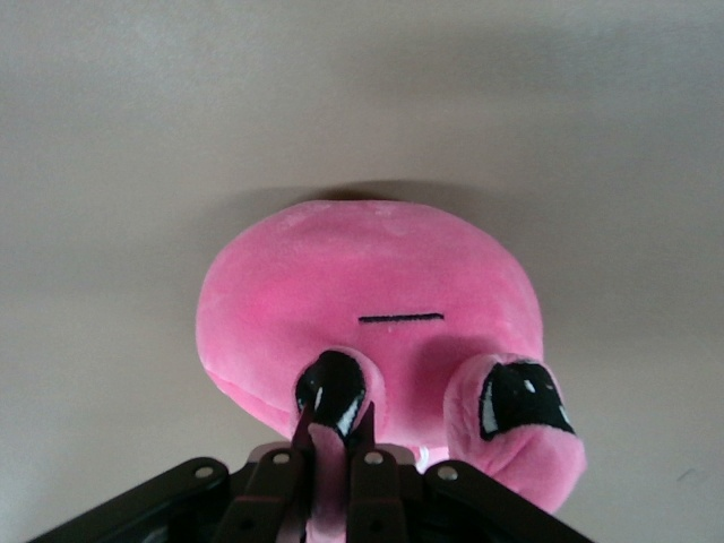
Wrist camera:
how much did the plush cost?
can't tell from the photo
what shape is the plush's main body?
rounded, like a wide oval
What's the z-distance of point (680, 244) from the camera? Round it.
~31 cm
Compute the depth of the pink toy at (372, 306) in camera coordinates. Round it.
~19 cm
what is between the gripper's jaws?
one of the plush toy's eye stalks is between the jaws.
